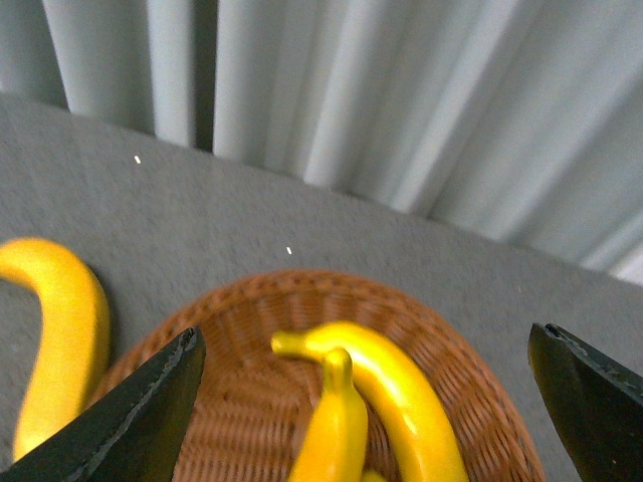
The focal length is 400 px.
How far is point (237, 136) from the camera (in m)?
0.463
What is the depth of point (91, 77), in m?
0.442
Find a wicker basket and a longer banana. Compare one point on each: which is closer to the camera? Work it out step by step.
Wicker basket: at (257, 397), depth ~ 27.5 cm
Longer banana: at (334, 449), depth ~ 20.3 cm
Depths: 20.3 < 27.5
Closer: longer banana
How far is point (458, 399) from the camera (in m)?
0.273
